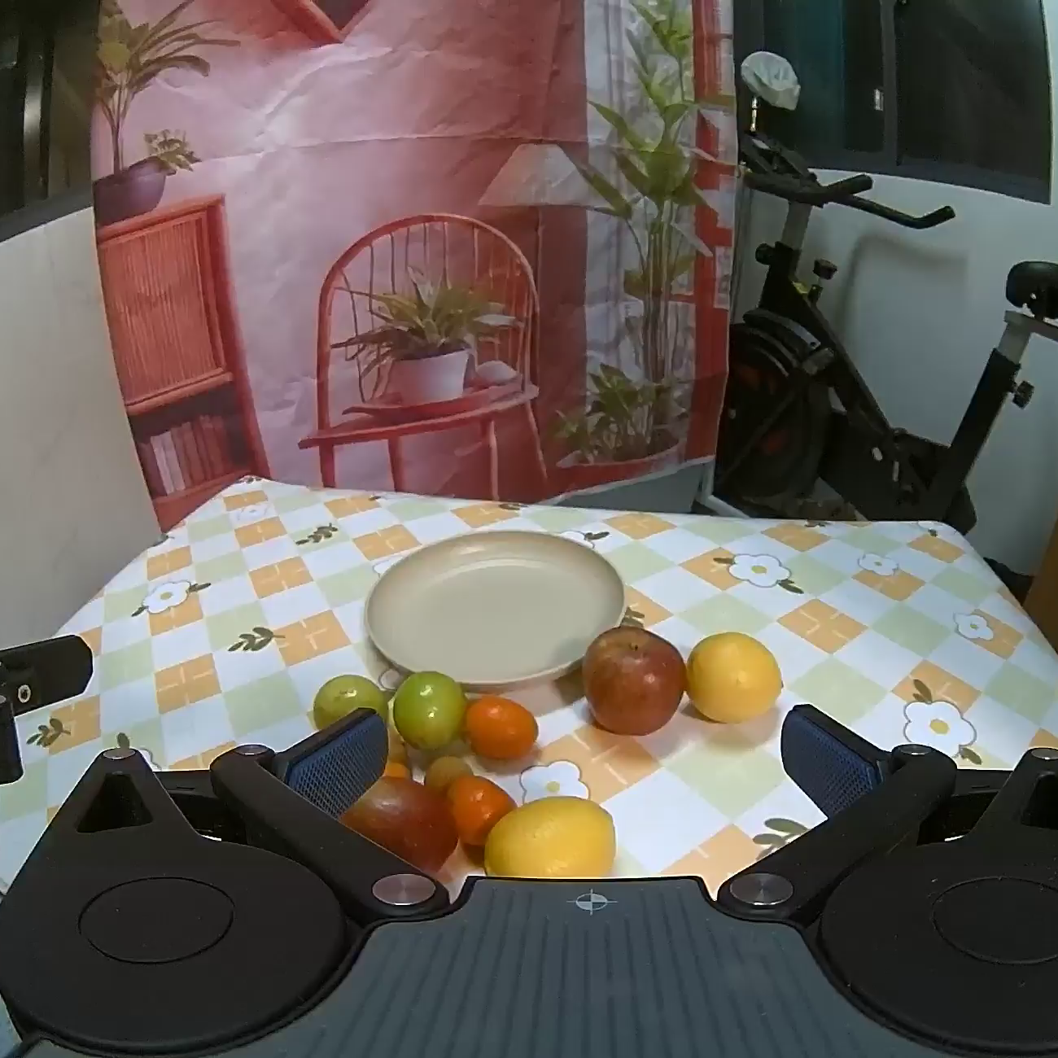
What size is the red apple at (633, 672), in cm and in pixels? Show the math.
Physical size ≈ 6.6 cm
Opposite edges: (633, 627), (633, 734)
Size in pixels = 734 - 627 = 107 px
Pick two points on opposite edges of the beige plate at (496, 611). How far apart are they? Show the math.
Physical size ≈ 19.9 cm
Opposite edges: (365, 611), (623, 611)
Size in pixels = 623 - 365 = 258 px
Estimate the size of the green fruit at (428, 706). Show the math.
Physical size ≈ 4.7 cm
Opposite edges: (417, 747), (438, 673)
Size in pixels = sqrt((438 - 417)^2 + (747 - 673)^2) = 77 px
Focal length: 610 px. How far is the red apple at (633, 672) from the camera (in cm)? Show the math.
Distance from the camera = focal length * physical size / size in pixels = 610 * 6.6 / 107 = 37.6 cm
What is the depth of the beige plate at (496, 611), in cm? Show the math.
Distance from the camera = focal length * physical size / size in pixels = 610 * 19.9 / 258 = 47.1 cm
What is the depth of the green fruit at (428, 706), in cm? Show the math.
Distance from the camera = focal length * physical size / size in pixels = 610 * 4.7 / 77 = 37.2 cm
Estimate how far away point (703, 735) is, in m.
0.374
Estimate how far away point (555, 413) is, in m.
1.212
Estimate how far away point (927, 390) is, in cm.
130.5
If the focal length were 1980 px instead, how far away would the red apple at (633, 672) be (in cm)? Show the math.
Distance from the camera = focal length * physical size / size in pixels = 1980 * 6.6 / 107 = 122.1 cm
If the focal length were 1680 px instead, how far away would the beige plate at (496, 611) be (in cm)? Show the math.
Distance from the camera = focal length * physical size / size in pixels = 1680 * 19.9 / 258 = 129.6 cm
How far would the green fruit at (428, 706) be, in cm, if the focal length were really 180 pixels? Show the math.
Distance from the camera = focal length * physical size / size in pixels = 180 * 4.7 / 77 = 11.0 cm
